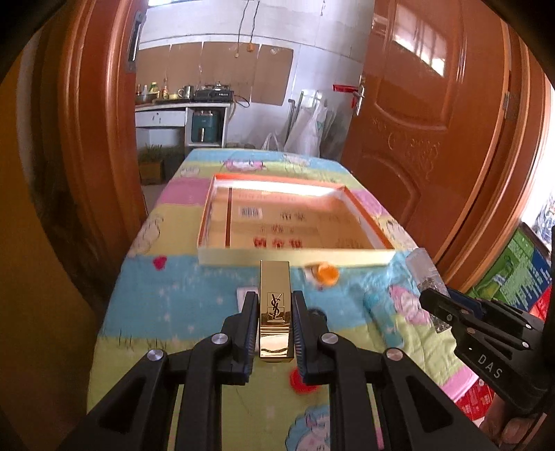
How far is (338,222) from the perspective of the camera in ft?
1.287

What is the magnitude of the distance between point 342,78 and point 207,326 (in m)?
2.491

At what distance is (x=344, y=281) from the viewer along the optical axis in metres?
0.284

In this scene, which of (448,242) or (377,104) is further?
(377,104)

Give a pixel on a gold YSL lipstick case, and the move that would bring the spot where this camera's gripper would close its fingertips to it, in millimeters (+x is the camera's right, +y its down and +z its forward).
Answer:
(275, 309), offset (0, 1, -21)

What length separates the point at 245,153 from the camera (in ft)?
2.150

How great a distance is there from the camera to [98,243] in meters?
0.195

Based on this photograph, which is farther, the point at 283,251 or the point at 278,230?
the point at 278,230

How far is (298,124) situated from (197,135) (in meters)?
0.856

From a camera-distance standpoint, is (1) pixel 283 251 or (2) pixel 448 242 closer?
(1) pixel 283 251

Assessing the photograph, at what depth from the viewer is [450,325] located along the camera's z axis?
0.123 meters

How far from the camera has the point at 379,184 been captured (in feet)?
2.818

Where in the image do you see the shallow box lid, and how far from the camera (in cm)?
[295, 257], 27.9 cm

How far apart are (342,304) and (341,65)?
7.986ft

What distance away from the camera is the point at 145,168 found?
5.198ft

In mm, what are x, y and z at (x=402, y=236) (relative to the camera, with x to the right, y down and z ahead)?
(285, -14, 417)

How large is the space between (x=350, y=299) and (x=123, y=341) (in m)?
0.277

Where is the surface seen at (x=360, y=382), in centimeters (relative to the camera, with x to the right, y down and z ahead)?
(2.5, 4.2, 5.0)

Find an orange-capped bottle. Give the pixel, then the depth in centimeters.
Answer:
(324, 274), 27.8 centimeters

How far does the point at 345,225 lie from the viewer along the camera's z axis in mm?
391
